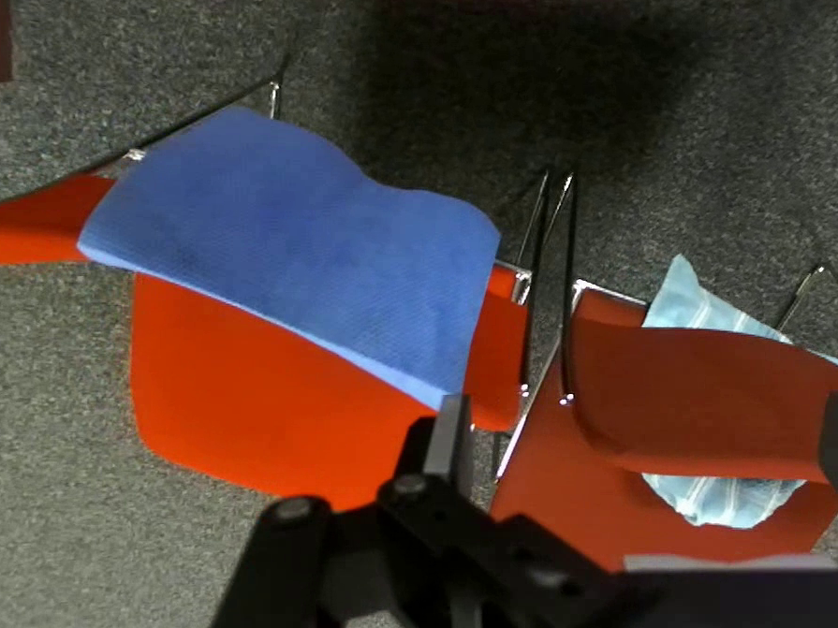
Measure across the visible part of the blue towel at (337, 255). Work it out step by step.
True size ≈ 24.3 cm
Edge pixels: (135, 166), (478, 317)
Size in the image = √((478 - 135)² + (317 - 166)²) = 375 px
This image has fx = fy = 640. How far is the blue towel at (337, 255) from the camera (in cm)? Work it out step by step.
Distance from the camera = focal length × true size / size in the image = 640 × 24.3 / 375 = 41.5 cm
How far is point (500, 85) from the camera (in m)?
1.035
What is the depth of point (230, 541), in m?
1.603
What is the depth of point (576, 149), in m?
1.075
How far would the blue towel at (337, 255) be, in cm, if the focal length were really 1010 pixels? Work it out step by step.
Distance from the camera = focal length × true size / size in the image = 1010 × 24.3 / 375 = 65.4 cm
